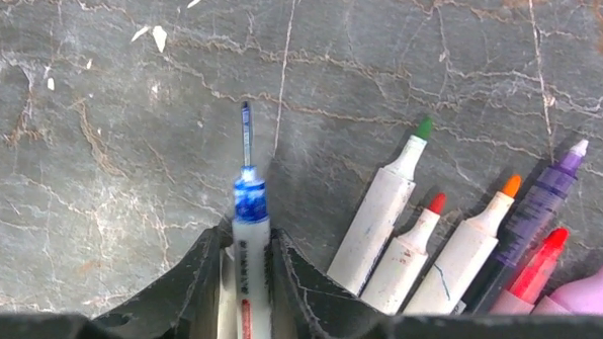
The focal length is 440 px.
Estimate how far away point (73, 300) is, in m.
0.17
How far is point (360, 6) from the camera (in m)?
0.14
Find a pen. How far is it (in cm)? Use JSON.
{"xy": [385, 200], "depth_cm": 13.7}
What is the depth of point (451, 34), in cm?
13.7
